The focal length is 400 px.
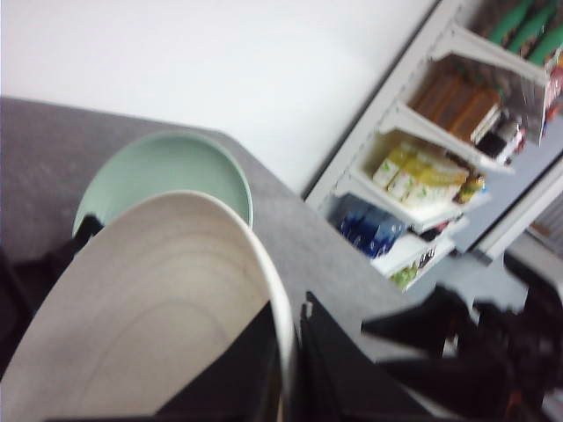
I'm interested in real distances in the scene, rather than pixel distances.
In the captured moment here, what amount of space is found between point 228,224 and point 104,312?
8.7cm

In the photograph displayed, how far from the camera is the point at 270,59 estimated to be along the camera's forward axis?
3.286ft

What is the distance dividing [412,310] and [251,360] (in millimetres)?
283

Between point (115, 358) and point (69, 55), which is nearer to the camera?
point (115, 358)

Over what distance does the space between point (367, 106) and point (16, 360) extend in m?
1.46

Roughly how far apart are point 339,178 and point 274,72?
66.3cm

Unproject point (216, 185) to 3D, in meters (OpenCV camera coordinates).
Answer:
(-0.083, -0.027, 0.435)

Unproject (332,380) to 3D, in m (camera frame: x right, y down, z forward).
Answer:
(0.008, 0.033, 0.078)

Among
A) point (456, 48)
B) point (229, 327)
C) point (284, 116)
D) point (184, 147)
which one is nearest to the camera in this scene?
point (229, 327)

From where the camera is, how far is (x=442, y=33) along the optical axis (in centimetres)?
134.3

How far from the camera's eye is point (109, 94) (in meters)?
0.76

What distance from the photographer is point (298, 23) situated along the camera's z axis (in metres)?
0.99

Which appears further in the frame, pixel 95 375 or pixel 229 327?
pixel 95 375

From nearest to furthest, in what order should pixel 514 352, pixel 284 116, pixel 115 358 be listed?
pixel 115 358
pixel 514 352
pixel 284 116

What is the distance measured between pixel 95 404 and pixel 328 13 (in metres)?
1.06

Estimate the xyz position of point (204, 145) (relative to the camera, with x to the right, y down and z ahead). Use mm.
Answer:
(-95, -70, 432)

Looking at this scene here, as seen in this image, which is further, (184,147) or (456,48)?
(456,48)

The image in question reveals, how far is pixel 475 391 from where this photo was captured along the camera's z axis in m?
0.25

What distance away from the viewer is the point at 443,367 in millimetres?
259

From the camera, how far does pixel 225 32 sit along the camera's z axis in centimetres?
85.5

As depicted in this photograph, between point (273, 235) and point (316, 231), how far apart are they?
0.508 feet

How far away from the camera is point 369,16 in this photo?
116.6cm

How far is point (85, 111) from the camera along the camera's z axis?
74.1cm
